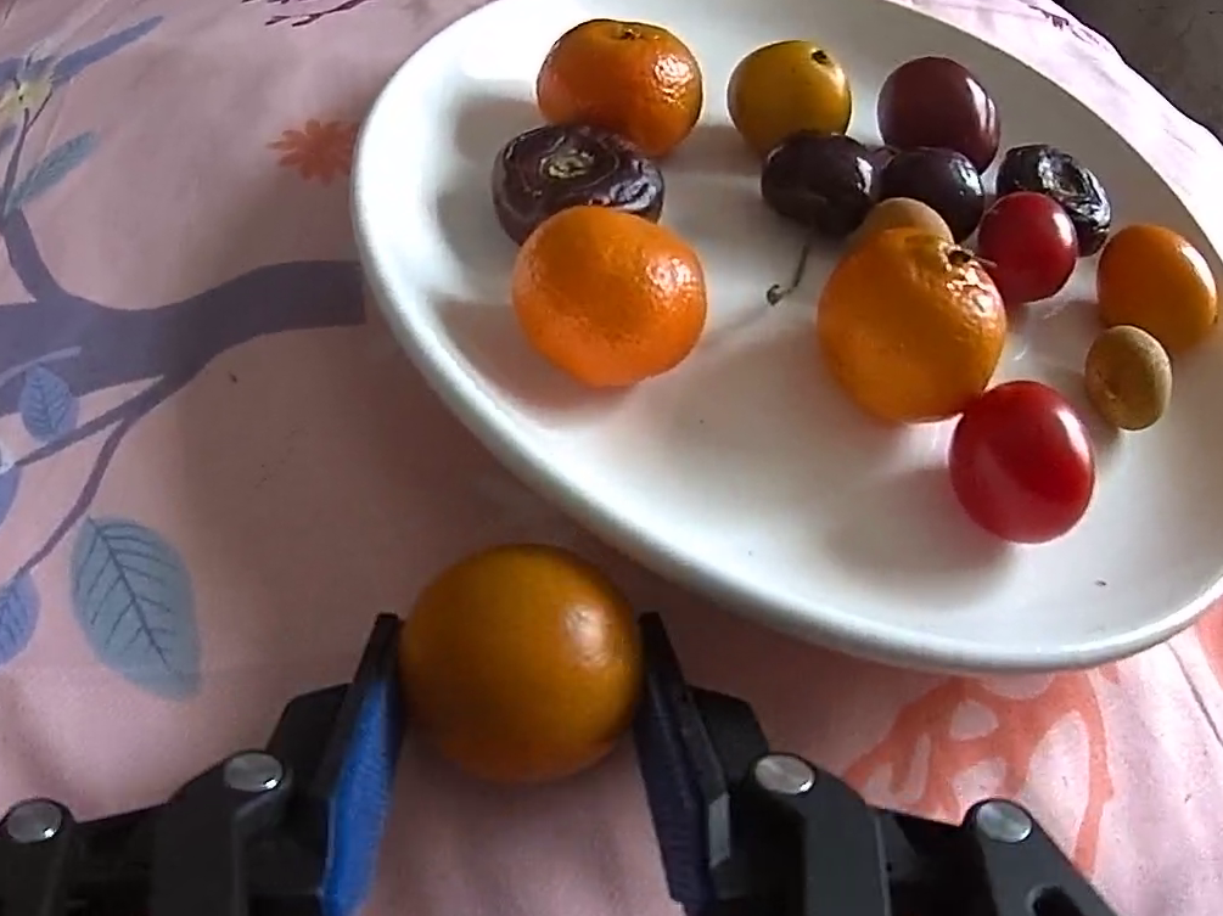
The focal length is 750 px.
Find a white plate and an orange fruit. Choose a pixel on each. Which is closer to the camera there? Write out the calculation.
White plate: at (759, 548), depth ≈ 12.7 cm
Orange fruit: at (522, 663), depth ≈ 9.6 cm
Comparison: 9.6 < 12.7
Closer to the camera: orange fruit
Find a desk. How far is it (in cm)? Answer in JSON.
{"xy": [29, 523], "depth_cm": 14.0}
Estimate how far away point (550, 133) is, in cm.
17.1
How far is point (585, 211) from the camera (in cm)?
13.7
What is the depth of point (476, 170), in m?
0.186
